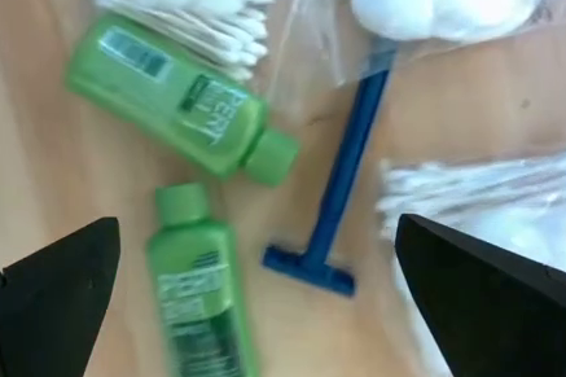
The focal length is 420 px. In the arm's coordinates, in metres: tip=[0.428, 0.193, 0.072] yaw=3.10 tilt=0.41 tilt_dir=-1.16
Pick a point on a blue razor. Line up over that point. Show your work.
Blue razor: pixel (342, 170)
Where the gripper would land: (285, 214)
Error right in the image ~ 0.023 m
Error up in the image ~ 0.019 m
Image right, in the arm's axes = (cos(yaw), sin(yaw)) = (cos(3.10), sin(3.10)) = (-0.999, 0.042)
Image up, in the arm's axes = (-sin(yaw), cos(yaw)) = (-0.042, -0.999)
Move = error right * image right + error up * image up = 0.023 * (-0.999, 0.042) + 0.019 * (-0.042, -0.999) = (-0.024, -0.018) m
Target = tip + move = (0.428, 0.193) + (-0.024, -0.018) = (0.404, 0.175) m
Distance to move = sqrt((-0.024)**2 + (-0.018)**2) = 0.030 m
Lined up already (within 0.02 m)? 0.030 >= 0.02, so no
